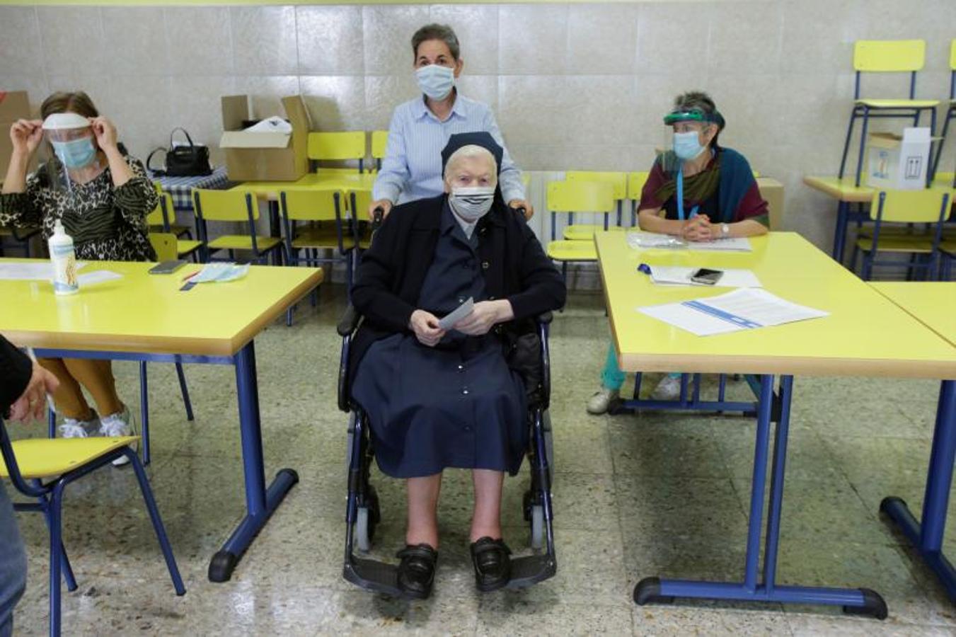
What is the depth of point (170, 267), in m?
2.629
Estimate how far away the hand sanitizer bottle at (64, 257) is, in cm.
232.8
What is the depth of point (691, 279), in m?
2.447
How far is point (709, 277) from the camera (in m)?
2.438
